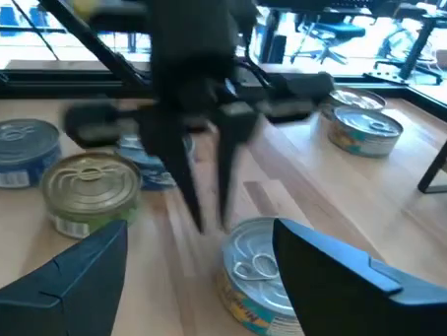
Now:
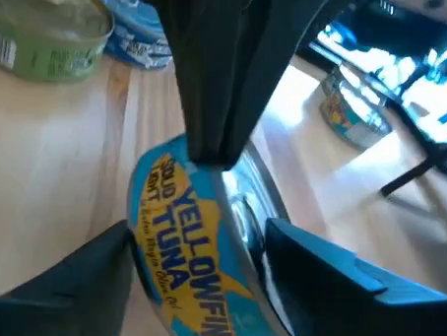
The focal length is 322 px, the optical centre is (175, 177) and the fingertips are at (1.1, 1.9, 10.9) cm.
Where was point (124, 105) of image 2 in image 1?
[169, 220]
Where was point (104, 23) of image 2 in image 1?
[134, 173]
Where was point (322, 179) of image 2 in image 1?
[355, 206]
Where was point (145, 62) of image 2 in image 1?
[171, 182]
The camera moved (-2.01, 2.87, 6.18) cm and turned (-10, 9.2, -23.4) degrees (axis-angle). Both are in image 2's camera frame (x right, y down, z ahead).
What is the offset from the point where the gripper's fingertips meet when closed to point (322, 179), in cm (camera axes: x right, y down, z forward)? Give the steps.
In image 1: (355, 206)
Lens distortion: small
Without the rotation = (355, 206) rotated by (10, -9.2, 23.4) degrees = (278, 205)
Disparity in x = 278 - 322 = -44 px
Pixels from centre = 278 - 175 = 103 px
Depth = (focal length * move right - pixels from centre * move ahead) / disparity = (322 * (-2.01) - 103 * 6.18) / (-44) = (-647.22 - 636.54) / (-44) = -1283.76 / (-44) = 29.2 cm
Right of the camera = (x - centre x) * depth / focal length = (322 - 175) * 29.2 / 322 = 13.3 cm
Down from the camera = (y - centre y) * depth / focal length = (179 - 177) * 29.2 / 322 = 0.2 cm
Offset = (right, down, depth) - fingertips = (13.3, 0.2, 29.2) - (1.1, 1.9, 10.9) = (12.2, -1.7, 18.3) cm
If I closed now, would that point be between the fingertips? no
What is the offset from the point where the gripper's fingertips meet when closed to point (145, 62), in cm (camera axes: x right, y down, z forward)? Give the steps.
In image 1: (171, 182)
Lens distortion: small
Without the rotation = (171, 182) rotated by (10, -9.2, 23.4) degrees = (130, 114)
Disparity in y = 114 - 62 = 52 px
Pixels from centre = 114 - 177 = -63 px
Depth = (focal length * move down - pixels from centre * move ahead) / disparity = (322 * 2.87 - (-63) * 6.18) / 52 = (924.14 - (-389.34)) / 52 = 1313.48 / 52 = 25.3 cm
Right of the camera = (x - centre x) * depth / focal length = (145 - 175) * 25.3 / 322 = -2.4 cm
Down from the camera = (y - centre y) * depth / focal length = (62 - 177) * 25.3 / 322 = -9.0 cm
Offset = (right, down, depth) - fingertips = (-2.4, -9.0, 25.3) - (1.1, 1.9, 10.9) = (-3.5, -10.9, 14.4) cm
If I closed now, would that point be between the fingertips? no
